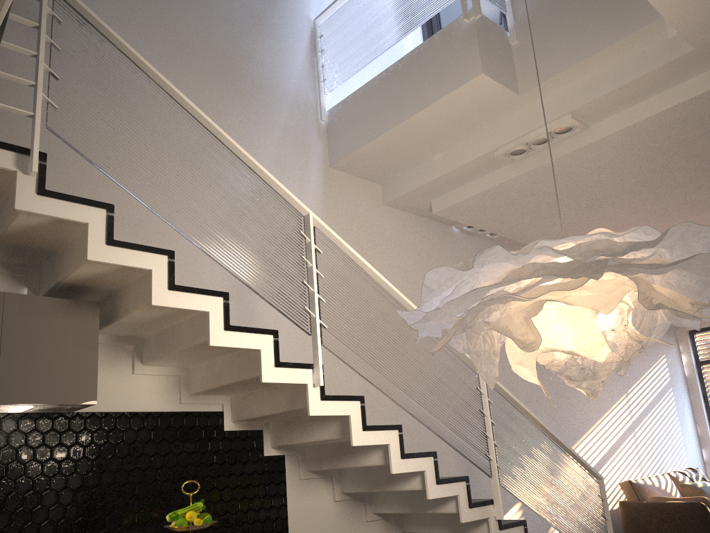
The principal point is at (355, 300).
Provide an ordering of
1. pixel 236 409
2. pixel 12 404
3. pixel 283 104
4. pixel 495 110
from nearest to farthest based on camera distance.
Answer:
pixel 12 404 → pixel 236 409 → pixel 495 110 → pixel 283 104

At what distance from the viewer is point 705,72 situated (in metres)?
3.90

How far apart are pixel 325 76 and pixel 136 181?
2866mm

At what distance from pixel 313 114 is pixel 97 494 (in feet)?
11.1

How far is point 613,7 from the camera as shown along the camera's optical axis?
3893 mm

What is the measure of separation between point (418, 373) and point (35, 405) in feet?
7.01

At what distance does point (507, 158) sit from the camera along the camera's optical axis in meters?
4.77

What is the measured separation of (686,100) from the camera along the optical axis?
13.0ft

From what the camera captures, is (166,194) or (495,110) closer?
(166,194)

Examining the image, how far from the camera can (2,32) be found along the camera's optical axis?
7.92 ft

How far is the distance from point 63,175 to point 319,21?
2905 mm

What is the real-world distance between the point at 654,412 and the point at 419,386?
5.90 m

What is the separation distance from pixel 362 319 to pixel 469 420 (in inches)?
42.9

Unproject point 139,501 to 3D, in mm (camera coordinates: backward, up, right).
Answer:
(-3424, -1121, -1205)

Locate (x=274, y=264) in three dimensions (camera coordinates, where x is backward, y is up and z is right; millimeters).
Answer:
(-3290, 194, -429)

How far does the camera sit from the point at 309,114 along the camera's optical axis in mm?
5157

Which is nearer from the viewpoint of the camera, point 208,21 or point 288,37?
point 208,21

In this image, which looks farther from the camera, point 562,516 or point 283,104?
point 283,104

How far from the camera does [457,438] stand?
13.0 ft

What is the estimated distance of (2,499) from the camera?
9.81 ft

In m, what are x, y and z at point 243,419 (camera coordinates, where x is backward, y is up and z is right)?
(-3.83, -0.74, -0.70)

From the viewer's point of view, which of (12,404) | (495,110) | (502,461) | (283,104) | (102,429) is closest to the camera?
(12,404)

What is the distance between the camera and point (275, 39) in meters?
5.10
